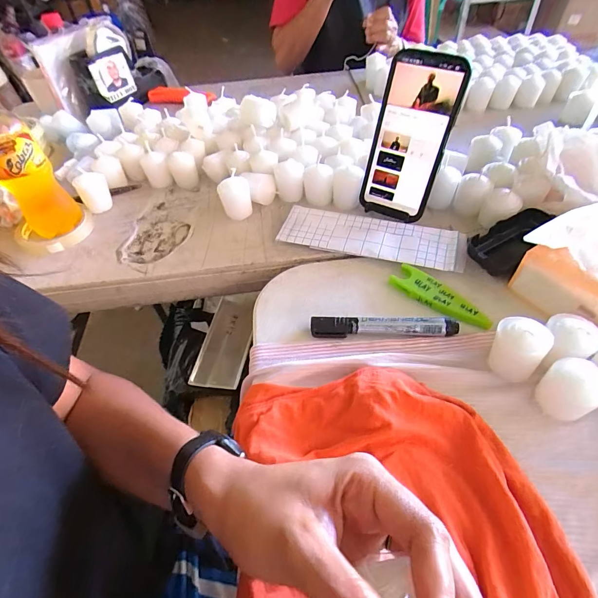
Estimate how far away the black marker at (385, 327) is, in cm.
34.3
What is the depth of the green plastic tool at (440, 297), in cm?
36.5
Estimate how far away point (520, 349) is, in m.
0.283
